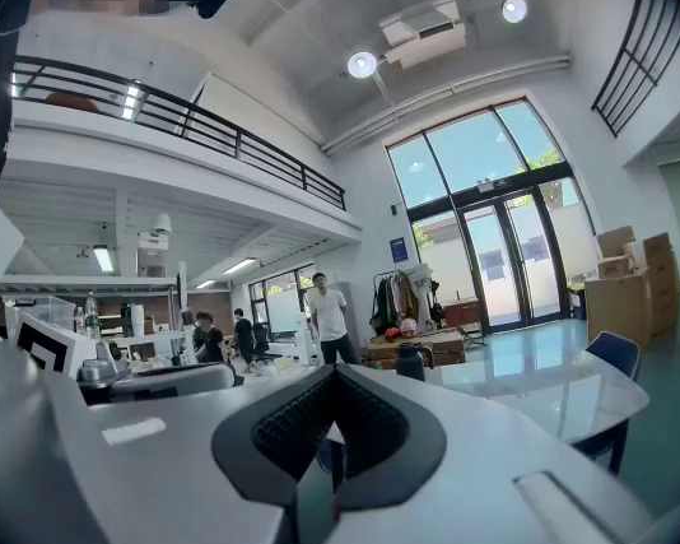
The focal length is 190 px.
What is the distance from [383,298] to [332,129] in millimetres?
4072

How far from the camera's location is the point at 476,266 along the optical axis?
294.3cm

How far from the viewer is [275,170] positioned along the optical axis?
266.4 cm

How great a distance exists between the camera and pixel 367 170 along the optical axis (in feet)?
12.566

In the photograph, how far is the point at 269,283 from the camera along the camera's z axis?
5563 mm

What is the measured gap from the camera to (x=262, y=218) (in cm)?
214.2

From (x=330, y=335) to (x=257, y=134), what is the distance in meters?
3.095

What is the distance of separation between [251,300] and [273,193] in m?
4.386

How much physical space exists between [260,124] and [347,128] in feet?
7.078

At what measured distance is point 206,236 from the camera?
106.49 inches

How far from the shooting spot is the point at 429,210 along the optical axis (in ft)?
10.977

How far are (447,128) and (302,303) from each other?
207.75 inches

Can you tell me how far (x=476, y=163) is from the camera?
2.872m

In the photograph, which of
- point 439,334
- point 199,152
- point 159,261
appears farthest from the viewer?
point 439,334

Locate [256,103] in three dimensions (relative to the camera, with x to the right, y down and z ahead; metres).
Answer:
(-1.411, -2.865, 2.502)

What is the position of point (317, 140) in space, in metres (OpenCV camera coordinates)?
(-0.485, -2.890, 3.755)

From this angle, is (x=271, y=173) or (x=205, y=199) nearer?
(x=205, y=199)

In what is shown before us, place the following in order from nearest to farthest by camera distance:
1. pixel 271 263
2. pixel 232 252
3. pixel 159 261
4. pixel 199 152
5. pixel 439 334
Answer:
pixel 159 261 < pixel 199 152 < pixel 439 334 < pixel 232 252 < pixel 271 263

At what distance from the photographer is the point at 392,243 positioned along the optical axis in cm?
351.7

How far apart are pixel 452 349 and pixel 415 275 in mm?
1389

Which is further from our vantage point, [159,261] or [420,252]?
[420,252]

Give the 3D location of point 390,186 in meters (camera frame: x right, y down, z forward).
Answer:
(0.996, -1.689, 3.571)

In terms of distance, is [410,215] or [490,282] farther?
[410,215]
